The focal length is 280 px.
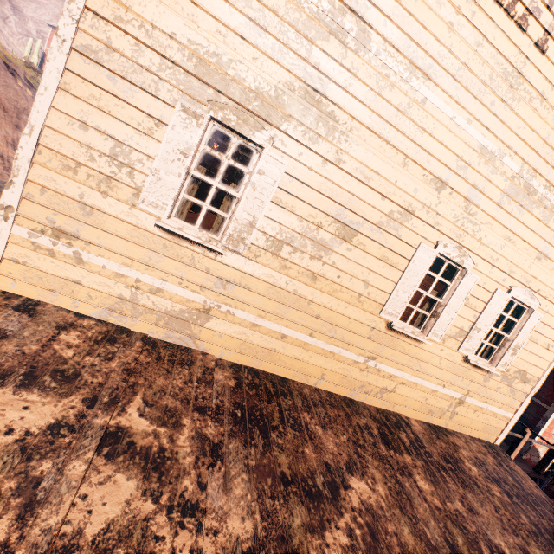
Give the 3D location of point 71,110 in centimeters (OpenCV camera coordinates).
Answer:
(-229, -186, 309)

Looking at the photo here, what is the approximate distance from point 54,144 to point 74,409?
2.86 meters

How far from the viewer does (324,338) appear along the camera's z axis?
15.2 feet

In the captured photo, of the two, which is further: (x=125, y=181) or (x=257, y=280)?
(x=257, y=280)

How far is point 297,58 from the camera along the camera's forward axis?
345 cm

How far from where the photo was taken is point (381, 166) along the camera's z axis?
4039 millimetres

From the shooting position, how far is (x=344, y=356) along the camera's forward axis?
15.8 feet

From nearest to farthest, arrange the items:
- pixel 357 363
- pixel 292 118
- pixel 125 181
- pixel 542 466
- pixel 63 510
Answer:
1. pixel 63 510
2. pixel 125 181
3. pixel 292 118
4. pixel 357 363
5. pixel 542 466

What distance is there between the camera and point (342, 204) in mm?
4066

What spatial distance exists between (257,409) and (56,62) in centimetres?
461

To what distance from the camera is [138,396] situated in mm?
3021

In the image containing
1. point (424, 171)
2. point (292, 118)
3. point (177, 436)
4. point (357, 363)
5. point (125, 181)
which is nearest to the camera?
point (177, 436)

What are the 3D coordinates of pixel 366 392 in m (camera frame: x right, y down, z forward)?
(1.67, 2.15, 5.16)

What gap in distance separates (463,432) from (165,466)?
6.46m

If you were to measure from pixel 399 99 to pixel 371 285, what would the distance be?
2704mm

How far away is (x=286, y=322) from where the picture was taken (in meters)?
4.41

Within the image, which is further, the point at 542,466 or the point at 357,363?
the point at 542,466

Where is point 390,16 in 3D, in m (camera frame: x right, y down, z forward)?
(1.46, -3.34, 3.54)

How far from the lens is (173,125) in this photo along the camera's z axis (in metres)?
3.30

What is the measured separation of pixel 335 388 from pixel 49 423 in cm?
404

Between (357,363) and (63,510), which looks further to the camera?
(357,363)

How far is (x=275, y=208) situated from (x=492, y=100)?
3.67 metres

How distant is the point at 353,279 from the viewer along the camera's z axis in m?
4.46
